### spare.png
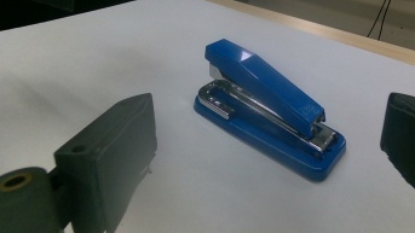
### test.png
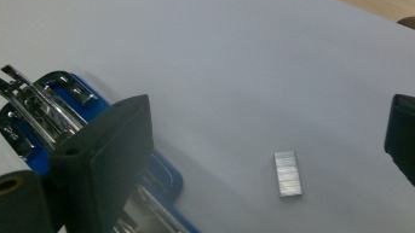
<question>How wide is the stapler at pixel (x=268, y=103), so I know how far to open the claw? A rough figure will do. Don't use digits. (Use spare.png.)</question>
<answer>Six centimetres</answer>
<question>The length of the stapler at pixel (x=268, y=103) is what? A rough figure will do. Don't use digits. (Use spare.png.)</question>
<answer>Thirteen centimetres</answer>
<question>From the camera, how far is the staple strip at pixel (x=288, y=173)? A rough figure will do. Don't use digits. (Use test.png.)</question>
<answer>Fifteen centimetres</answer>
